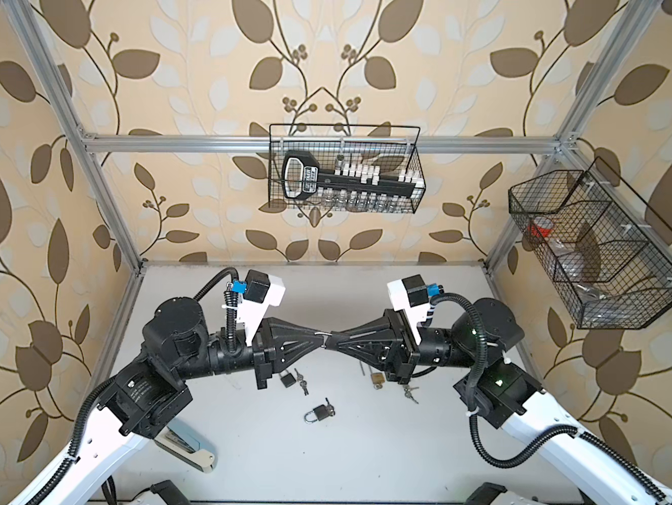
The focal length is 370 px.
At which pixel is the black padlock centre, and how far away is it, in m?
(323, 411), 0.906 m
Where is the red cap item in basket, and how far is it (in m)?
(542, 225), 0.884 m
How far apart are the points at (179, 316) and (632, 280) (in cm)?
83.4
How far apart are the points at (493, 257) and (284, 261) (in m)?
0.68
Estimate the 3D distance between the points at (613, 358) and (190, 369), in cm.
88.9
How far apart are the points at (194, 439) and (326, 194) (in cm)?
64.5
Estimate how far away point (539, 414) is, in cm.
47.3
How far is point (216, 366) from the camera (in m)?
0.49
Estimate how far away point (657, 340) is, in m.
0.71
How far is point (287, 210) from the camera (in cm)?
112.1
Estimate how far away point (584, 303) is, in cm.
64.2
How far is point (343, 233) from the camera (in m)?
1.18
